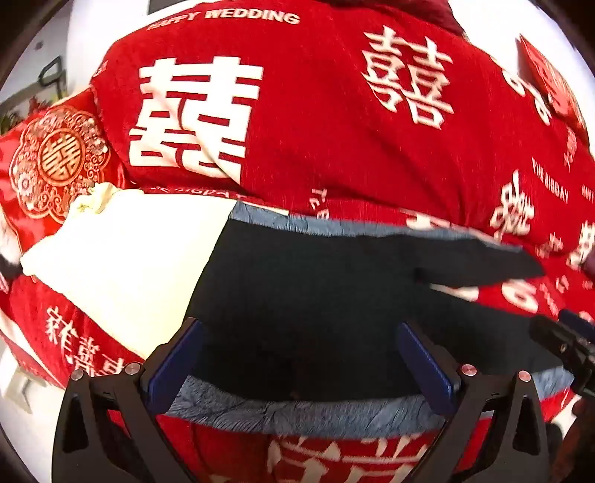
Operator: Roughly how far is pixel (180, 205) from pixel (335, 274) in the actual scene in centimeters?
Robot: 32.0
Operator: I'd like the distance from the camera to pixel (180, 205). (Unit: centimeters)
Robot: 40.1
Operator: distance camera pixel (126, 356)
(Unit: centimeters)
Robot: 19.7
